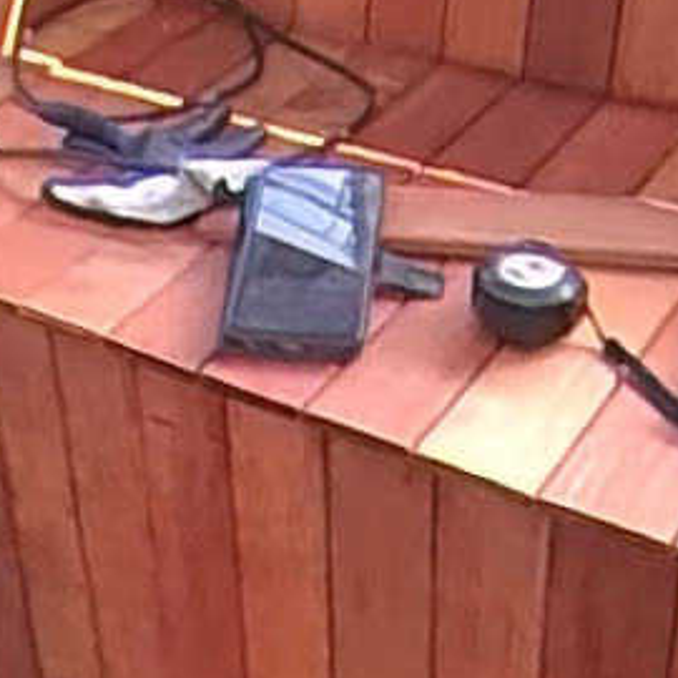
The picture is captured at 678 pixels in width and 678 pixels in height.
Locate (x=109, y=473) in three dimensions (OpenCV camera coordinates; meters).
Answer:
(-0.151, 0.088, 0.991)

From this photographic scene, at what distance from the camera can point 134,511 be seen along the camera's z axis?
99.7cm

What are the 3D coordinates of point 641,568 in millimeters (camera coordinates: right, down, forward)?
(145, 110, 761)

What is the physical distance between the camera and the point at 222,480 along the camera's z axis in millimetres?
925

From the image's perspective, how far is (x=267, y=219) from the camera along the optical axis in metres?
0.94

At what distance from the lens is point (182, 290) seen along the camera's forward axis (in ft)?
3.00

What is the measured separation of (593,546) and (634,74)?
48.3 cm

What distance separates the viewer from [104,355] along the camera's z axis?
3.021 feet

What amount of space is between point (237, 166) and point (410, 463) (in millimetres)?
263

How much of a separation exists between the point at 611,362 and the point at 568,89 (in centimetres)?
32.9

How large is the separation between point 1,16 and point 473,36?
37.8cm

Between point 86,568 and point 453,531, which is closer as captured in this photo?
point 453,531

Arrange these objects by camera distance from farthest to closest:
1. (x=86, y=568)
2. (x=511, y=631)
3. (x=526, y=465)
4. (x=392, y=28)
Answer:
(x=392, y=28) > (x=86, y=568) > (x=511, y=631) > (x=526, y=465)

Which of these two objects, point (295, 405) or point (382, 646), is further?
point (382, 646)

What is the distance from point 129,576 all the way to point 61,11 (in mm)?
516

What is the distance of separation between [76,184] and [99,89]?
0.551 ft

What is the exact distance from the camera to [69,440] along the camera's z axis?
99.5 centimetres

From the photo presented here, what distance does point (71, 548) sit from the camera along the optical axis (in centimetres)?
105.9

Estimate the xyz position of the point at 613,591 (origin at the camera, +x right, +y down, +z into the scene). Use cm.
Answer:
(13.6, 12.5, 78.6)

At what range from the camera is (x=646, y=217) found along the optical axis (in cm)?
95.5

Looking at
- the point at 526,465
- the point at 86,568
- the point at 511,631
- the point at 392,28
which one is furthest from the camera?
the point at 392,28

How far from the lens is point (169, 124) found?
1.08 metres

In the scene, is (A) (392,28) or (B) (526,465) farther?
(A) (392,28)
